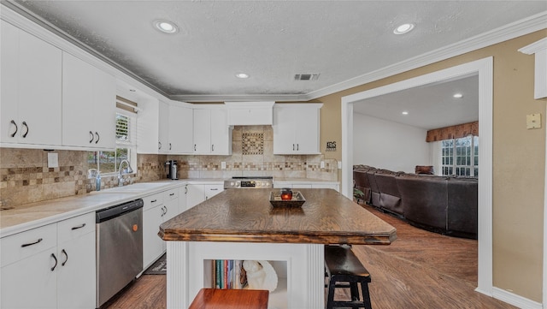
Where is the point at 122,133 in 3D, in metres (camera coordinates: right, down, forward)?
(-2.01, -0.27, 3.04)

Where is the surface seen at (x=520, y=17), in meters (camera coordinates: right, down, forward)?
(1.99, -1.10, 1.83)

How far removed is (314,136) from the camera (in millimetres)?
3893

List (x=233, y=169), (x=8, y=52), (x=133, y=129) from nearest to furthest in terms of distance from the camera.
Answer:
(x=8, y=52)
(x=133, y=129)
(x=233, y=169)

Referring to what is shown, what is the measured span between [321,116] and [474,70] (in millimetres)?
2041

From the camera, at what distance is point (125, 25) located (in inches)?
75.2

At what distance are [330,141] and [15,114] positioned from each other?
3.48 meters

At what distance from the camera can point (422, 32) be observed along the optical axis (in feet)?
6.72

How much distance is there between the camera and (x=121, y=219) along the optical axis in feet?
6.73

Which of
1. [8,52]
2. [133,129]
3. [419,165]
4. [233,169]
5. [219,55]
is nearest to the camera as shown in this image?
[8,52]

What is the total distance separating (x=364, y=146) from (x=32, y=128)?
8268mm

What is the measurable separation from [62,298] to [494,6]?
3.70 m

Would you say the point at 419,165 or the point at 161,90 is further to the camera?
the point at 419,165

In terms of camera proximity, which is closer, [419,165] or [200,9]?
[200,9]

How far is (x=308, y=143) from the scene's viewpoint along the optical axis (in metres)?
3.91

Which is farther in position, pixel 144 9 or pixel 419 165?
pixel 419 165

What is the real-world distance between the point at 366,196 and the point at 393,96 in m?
2.48

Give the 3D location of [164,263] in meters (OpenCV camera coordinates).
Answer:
(-1.29, 1.29, 2.71)

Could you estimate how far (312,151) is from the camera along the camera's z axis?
12.8 ft

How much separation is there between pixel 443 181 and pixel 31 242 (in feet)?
15.1

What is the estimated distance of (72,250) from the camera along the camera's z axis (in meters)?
1.59

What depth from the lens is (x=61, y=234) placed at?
59.6 inches

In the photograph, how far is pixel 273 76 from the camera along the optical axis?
3139 mm
